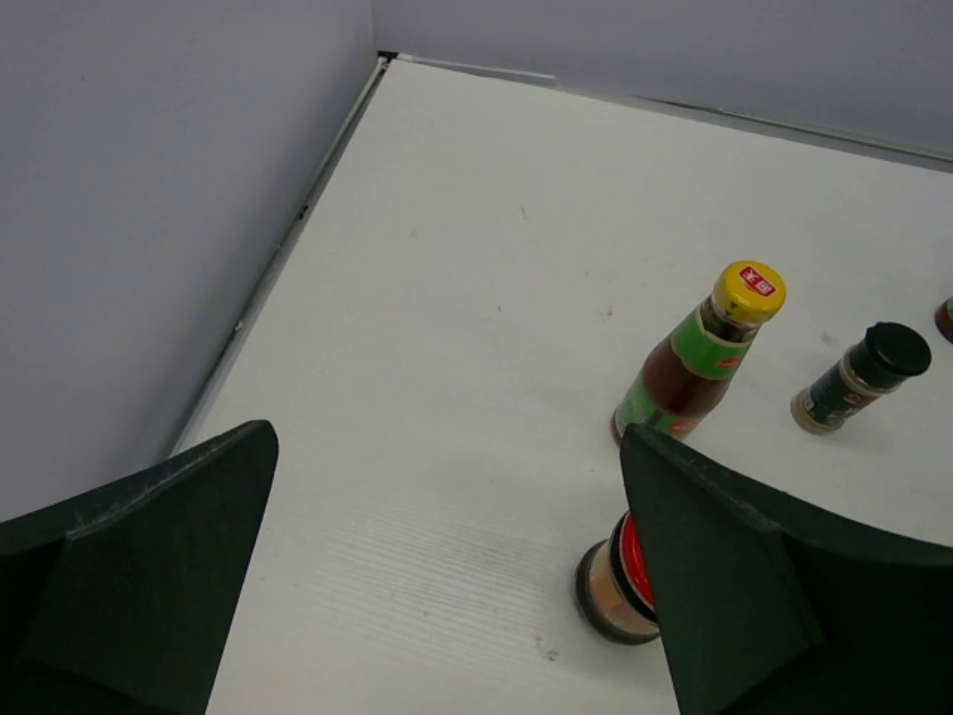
- How far ahead of your fingertips is the green label at (709, 356), counting only the way the gripper faces, in cm?
- roughly 12.1cm
- Where's the green label at (709, 356) relative to the claw, left or right?
- right
- How close are the fingertips to the red-lidded jar at (614, 592), distance-wise, in cm?
- roughly 19.8cm
